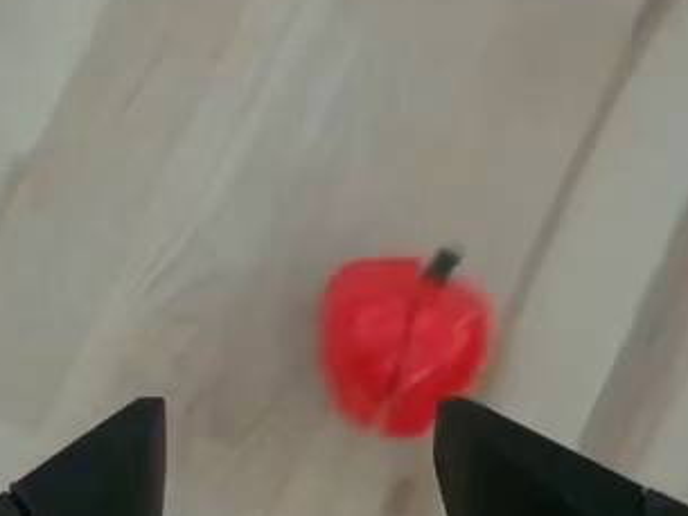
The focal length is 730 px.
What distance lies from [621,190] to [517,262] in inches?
1.95

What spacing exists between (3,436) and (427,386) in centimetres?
15.2

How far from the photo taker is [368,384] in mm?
233

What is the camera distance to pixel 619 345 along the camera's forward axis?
0.29 m

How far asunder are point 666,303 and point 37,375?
0.783 feet

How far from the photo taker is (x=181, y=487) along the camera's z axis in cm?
25.8

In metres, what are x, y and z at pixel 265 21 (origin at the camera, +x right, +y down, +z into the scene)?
(-0.031, -0.089, 0.279)

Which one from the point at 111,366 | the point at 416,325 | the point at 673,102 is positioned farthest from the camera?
the point at 673,102

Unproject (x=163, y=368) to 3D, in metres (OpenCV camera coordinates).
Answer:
(-0.067, 0.041, 0.261)

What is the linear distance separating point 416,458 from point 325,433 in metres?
0.04

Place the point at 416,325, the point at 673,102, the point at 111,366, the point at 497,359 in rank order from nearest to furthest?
the point at 416,325
the point at 111,366
the point at 497,359
the point at 673,102

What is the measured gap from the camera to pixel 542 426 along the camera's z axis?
28.4 centimetres

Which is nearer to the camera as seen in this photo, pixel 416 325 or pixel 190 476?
pixel 416 325

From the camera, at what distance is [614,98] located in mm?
301

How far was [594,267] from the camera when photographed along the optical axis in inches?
11.55

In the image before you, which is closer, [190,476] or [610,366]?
[190,476]

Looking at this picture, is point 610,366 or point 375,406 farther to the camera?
point 610,366

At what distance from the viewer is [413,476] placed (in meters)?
0.27

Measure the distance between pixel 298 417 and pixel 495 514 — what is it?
7.28 inches

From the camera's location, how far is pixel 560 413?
0.28 m

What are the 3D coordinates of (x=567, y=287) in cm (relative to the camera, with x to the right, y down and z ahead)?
(8.3, 1.2, 29.1)

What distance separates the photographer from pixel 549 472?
3.25 inches
